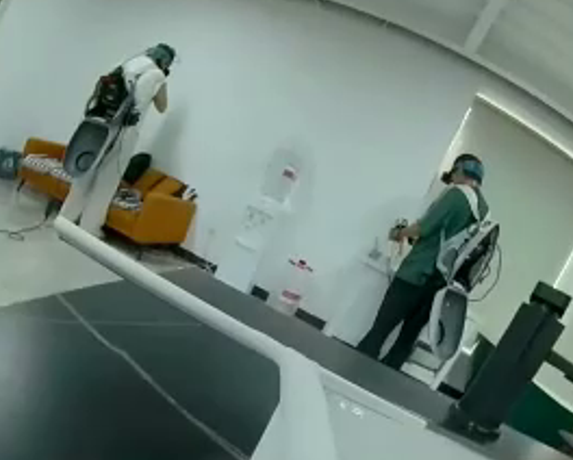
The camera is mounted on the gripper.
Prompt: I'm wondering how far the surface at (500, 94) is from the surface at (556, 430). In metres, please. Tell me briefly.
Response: The surface at (556, 430) and the surface at (500, 94) are 3.02m apart.

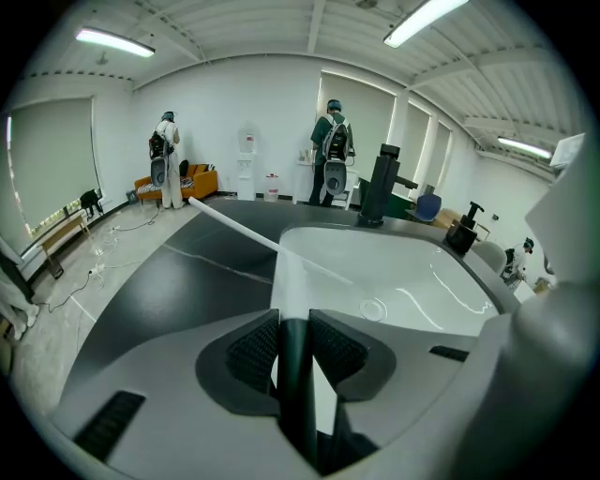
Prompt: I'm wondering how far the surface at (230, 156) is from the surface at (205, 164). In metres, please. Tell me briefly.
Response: The surface at (205, 164) and the surface at (230, 156) are 0.56m apart.

